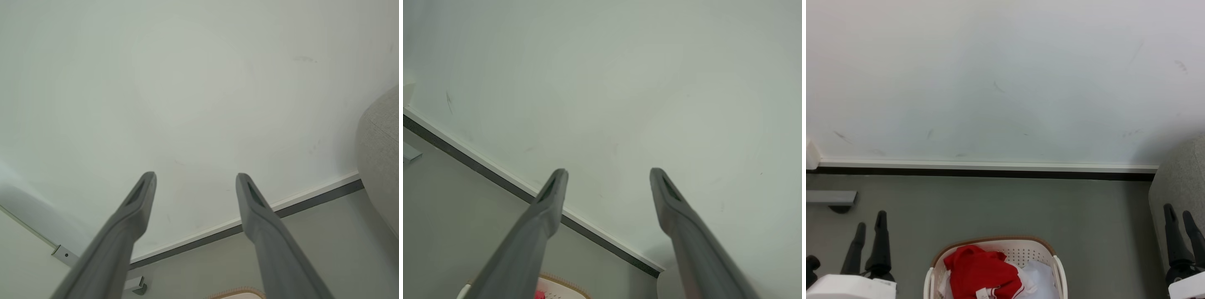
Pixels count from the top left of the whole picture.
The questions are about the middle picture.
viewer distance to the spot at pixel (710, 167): 616 millimeters
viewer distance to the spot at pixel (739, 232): 719 millimeters
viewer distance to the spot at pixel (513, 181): 674 millimeters
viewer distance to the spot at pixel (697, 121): 559 millimeters
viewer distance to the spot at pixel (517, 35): 499 millimeters
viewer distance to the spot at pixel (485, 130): 612 millimeters
